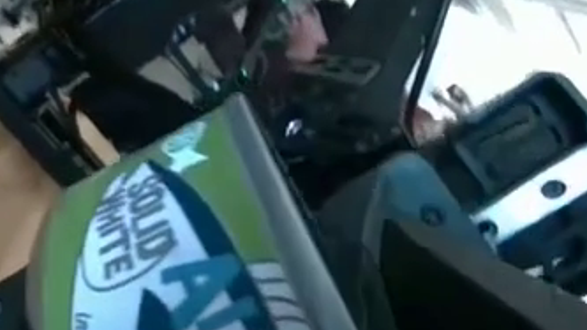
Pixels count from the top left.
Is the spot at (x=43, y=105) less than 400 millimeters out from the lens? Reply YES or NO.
NO

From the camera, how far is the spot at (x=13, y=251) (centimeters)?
40.0 centimeters

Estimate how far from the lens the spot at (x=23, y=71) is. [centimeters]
49.1 centimeters

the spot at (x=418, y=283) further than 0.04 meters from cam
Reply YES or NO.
YES

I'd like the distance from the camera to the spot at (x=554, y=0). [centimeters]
367.1 centimeters

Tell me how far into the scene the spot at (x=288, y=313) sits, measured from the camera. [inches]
2.7 inches

